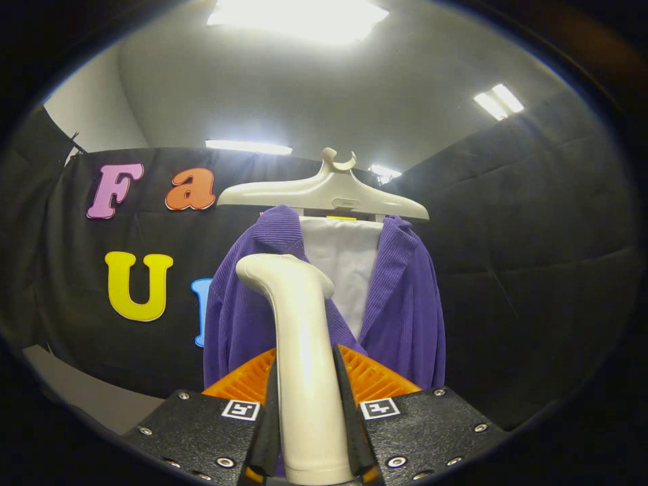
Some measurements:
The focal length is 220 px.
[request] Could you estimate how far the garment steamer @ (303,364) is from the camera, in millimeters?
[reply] From the viewpoint of this photo, the garment steamer @ (303,364) is 94 mm away.
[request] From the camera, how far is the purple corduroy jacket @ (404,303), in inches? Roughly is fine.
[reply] The camera sees the purple corduroy jacket @ (404,303) at a depth of 12 in.
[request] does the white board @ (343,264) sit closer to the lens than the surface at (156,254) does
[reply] yep
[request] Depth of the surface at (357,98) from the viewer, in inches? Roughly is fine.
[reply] The surface at (357,98) has a depth from the camera of 70 in.
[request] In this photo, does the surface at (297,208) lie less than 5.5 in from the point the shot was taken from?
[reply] nope
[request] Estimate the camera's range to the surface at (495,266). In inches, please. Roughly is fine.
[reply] The surface at (495,266) is at a depth of 21 in.
